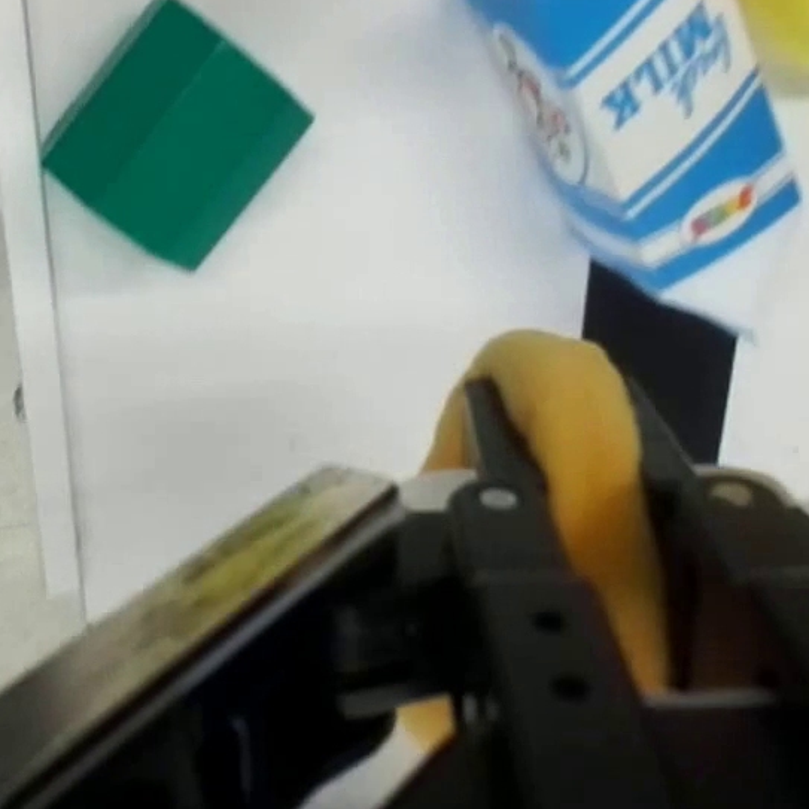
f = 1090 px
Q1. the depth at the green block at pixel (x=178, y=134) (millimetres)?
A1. 198 mm

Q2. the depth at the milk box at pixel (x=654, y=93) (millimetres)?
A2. 221 mm

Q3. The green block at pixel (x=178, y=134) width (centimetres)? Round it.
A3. 4 cm

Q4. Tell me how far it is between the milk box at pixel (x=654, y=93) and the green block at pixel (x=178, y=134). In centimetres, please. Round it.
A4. 10 cm

